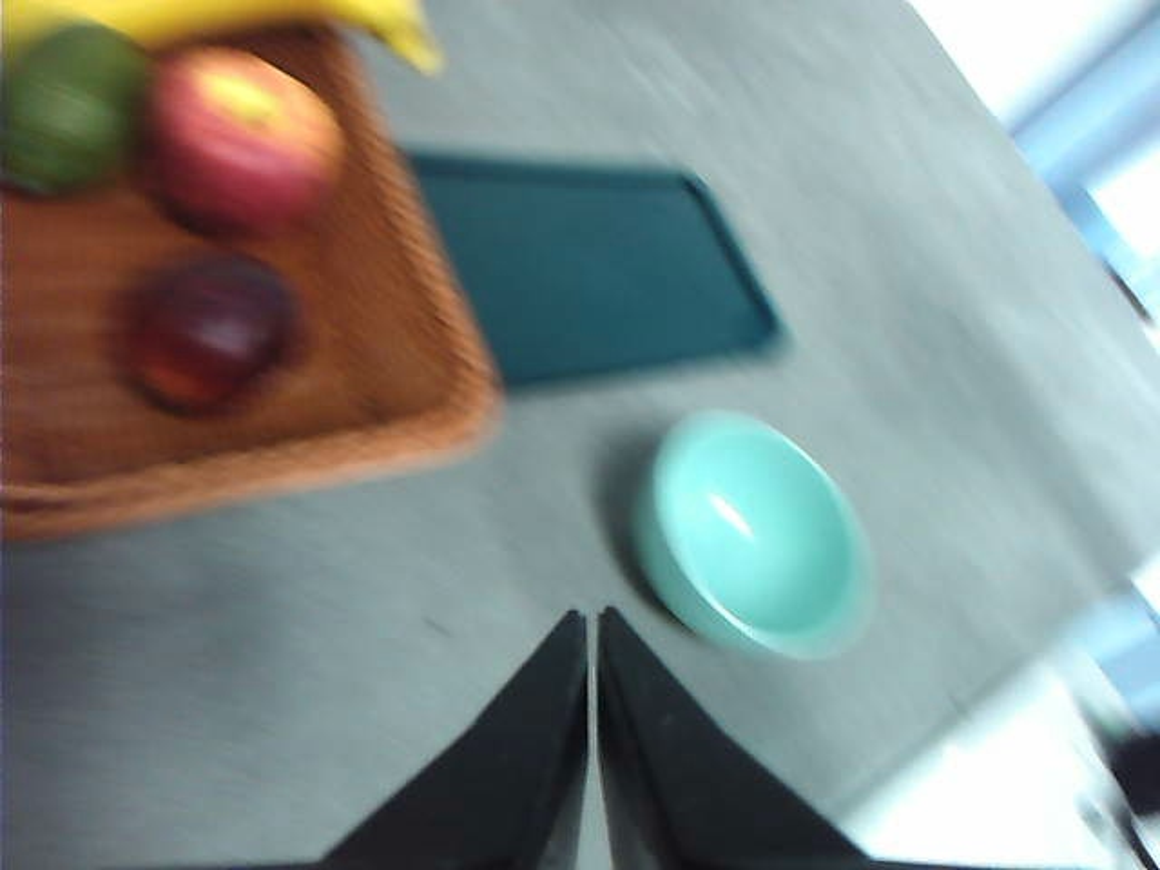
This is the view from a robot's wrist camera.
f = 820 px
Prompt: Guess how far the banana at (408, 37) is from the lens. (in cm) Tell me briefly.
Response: The estimated depth of the banana at (408, 37) from the camera is 37.0 centimetres.

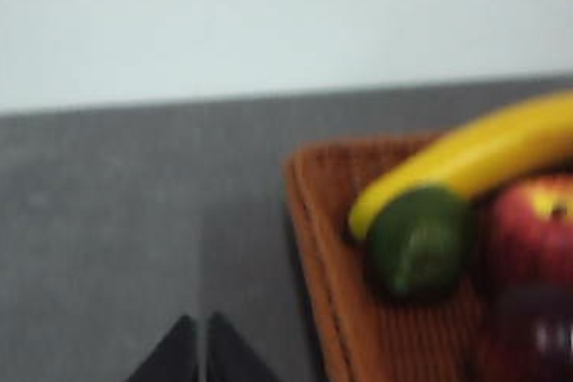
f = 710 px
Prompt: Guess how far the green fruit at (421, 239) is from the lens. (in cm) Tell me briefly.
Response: The estimated depth of the green fruit at (421, 239) from the camera is 37.3 centimetres.

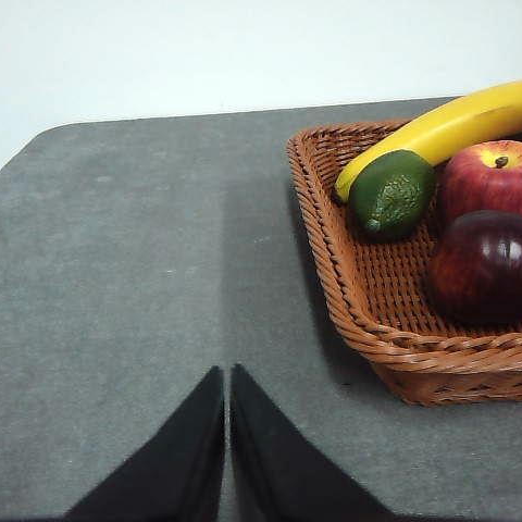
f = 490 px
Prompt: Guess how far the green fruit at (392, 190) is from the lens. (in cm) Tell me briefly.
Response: The estimated depth of the green fruit at (392, 190) from the camera is 33.9 centimetres.

